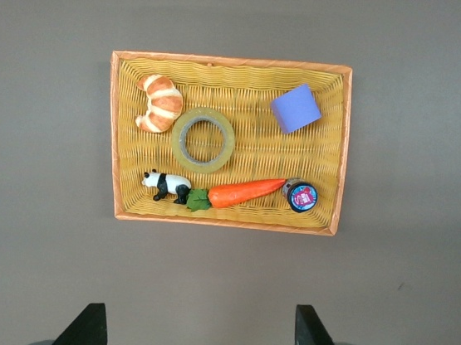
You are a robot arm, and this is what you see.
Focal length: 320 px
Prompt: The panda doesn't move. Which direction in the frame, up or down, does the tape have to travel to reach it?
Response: down

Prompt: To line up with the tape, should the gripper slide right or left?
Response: left

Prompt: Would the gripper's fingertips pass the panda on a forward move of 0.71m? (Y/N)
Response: Y.

